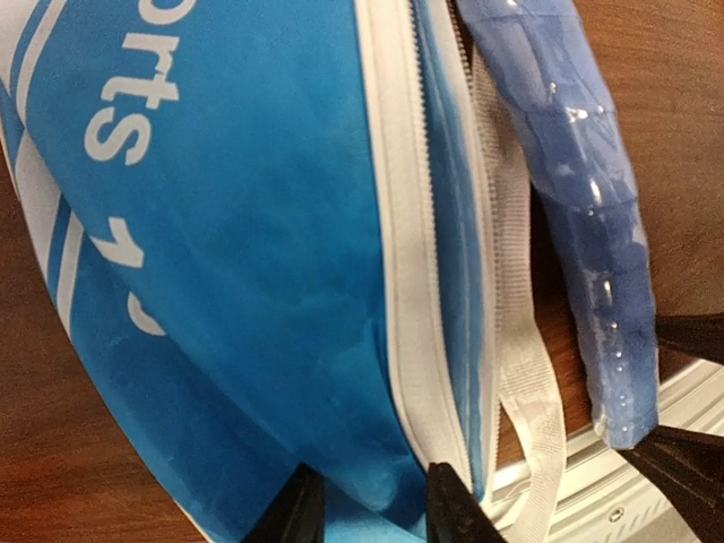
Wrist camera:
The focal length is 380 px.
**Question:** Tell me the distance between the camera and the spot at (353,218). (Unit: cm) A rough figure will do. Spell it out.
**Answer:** Eight centimetres.

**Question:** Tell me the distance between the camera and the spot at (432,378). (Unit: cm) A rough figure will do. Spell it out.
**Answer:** Nine centimetres.

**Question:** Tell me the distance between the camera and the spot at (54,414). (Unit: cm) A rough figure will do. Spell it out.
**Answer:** Nine centimetres.

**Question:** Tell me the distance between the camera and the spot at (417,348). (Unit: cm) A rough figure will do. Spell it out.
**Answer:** Nine centimetres.

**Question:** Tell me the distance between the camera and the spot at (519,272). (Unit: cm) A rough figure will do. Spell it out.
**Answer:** Ten centimetres.

